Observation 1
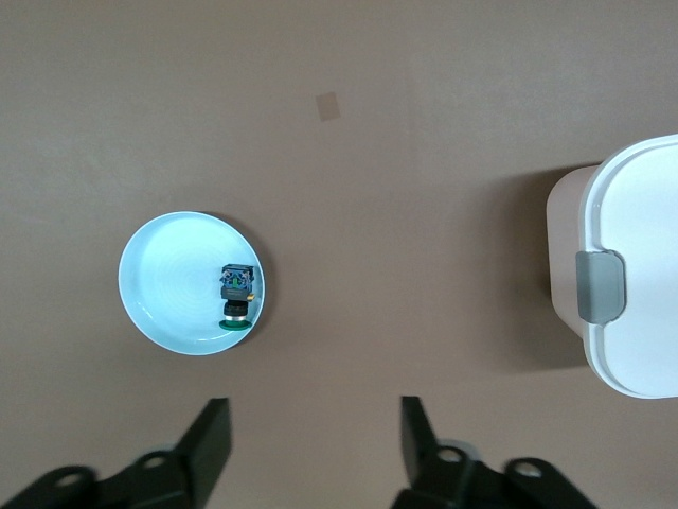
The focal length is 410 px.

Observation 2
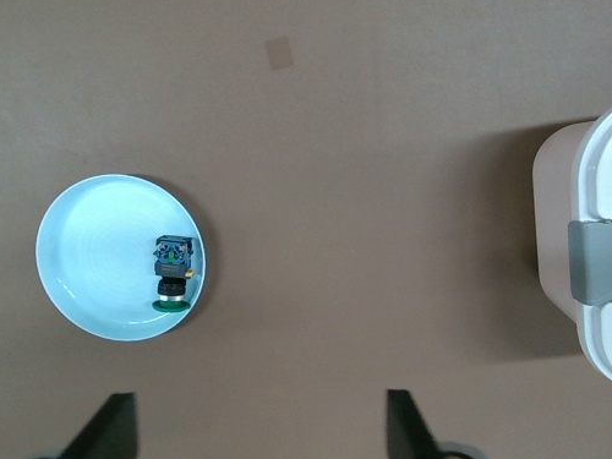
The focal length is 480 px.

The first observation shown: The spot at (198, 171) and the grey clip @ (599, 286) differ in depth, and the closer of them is the grey clip @ (599, 286).
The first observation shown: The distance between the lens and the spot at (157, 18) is 47.4 cm.
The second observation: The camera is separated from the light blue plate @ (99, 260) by 52.4 cm.
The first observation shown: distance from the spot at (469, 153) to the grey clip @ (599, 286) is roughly 21.2 cm
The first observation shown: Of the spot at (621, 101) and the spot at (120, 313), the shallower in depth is the spot at (621, 101).
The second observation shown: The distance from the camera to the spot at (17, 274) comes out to 53.0 cm.
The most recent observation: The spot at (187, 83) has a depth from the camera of 48.9 cm.
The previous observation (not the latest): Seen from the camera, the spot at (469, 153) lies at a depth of 48.8 cm.
